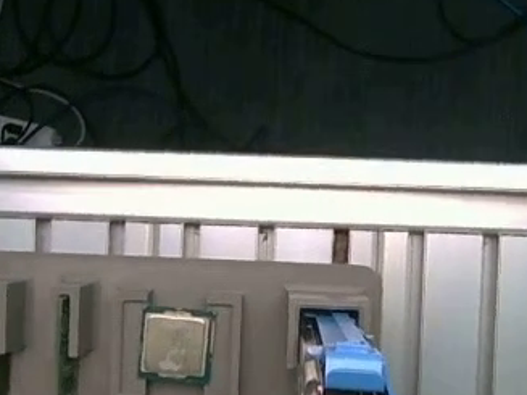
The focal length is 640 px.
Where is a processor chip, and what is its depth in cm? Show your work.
Pixel: (176, 336)
Edge pixels: (173, 380), (179, 309)
Apparent span = sqrt((179 - 173)**2 + (380 - 309)**2) = 71 px
True span ~ 3.6 cm
Distance = focal length * true span / apparent span = 640 * 3.6 / 71 = 32.5 cm
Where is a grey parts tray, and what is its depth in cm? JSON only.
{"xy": [141, 376], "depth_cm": 32.2}
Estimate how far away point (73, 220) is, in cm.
33.8
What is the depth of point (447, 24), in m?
1.150
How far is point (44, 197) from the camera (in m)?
0.338
